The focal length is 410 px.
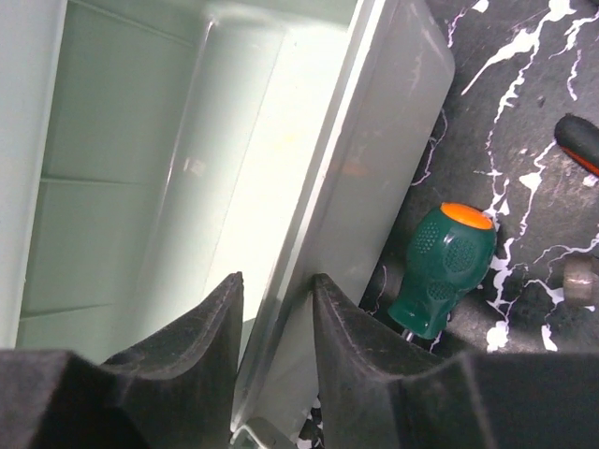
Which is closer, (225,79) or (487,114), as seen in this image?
(487,114)

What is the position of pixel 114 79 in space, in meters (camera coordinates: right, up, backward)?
(-0.106, 0.083, -0.229)

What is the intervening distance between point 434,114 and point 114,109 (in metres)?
0.178

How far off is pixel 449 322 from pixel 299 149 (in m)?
0.125

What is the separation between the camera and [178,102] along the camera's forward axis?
27.6cm

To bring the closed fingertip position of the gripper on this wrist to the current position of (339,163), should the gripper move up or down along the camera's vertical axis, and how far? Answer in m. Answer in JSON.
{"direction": "up", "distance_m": 0.041}

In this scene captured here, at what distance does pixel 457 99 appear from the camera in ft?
0.636

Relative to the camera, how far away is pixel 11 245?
195 mm

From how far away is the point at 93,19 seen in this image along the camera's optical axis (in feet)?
0.665

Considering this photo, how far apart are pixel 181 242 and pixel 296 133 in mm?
124

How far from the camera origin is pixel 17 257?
200mm

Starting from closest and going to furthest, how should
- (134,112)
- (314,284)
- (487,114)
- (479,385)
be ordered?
(479,385), (314,284), (487,114), (134,112)

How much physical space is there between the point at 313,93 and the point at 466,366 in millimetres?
220

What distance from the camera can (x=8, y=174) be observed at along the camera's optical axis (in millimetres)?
183

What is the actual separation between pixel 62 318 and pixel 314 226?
0.665 feet

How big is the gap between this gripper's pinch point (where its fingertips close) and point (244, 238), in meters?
0.126

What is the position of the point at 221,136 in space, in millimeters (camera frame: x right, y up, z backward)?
(-54, 61, -277)

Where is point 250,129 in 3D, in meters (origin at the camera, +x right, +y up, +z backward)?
(-0.032, 0.062, -0.266)

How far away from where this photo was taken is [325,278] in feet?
0.440

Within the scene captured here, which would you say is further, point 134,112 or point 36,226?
point 134,112

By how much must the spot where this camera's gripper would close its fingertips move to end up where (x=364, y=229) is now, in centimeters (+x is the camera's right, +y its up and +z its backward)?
(3.6, 1.8, -2.7)

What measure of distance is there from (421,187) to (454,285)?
0.055 m

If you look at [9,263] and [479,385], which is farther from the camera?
[9,263]

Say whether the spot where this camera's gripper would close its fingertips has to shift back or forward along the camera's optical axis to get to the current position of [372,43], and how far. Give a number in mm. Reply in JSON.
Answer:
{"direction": "back", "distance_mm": 30}

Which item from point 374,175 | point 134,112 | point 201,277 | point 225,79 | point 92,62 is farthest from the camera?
point 201,277

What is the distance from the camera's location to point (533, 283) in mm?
178

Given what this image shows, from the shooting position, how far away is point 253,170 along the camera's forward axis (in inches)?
10.47
